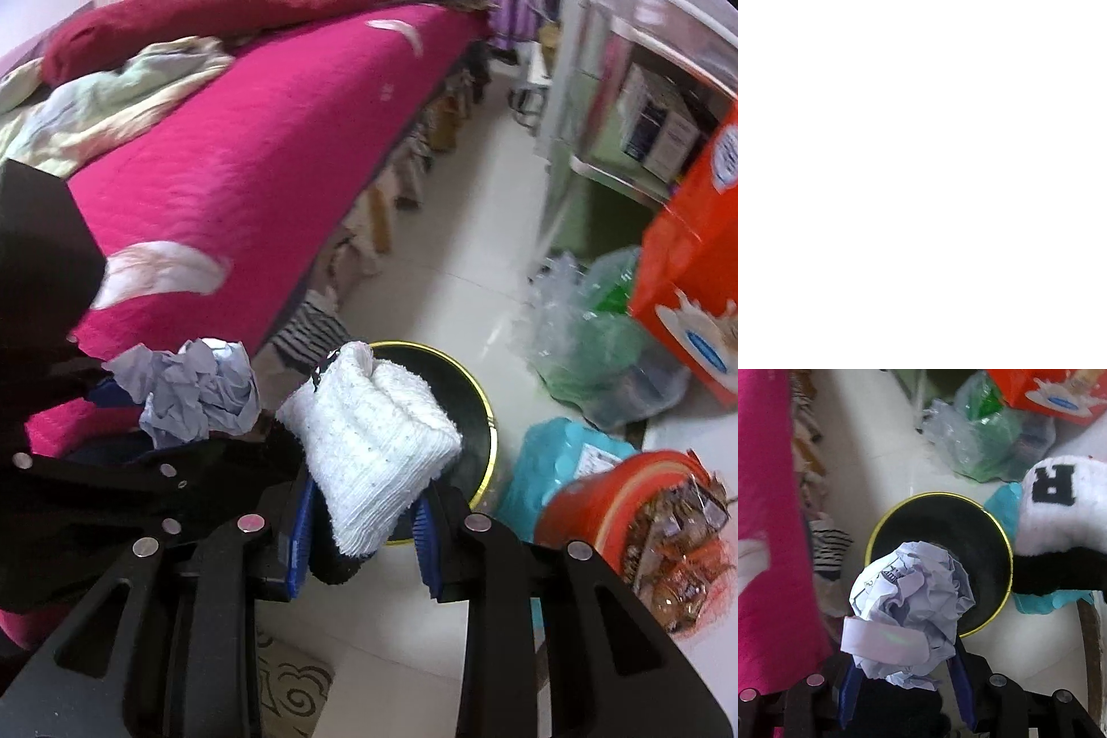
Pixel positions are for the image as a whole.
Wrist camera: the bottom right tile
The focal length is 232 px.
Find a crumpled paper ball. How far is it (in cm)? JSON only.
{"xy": [911, 611], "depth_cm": 8.5}
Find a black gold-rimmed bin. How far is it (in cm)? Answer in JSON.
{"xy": [986, 550], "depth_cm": 44.2}
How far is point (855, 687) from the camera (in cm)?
8.7
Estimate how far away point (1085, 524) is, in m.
0.066
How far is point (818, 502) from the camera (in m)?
0.554
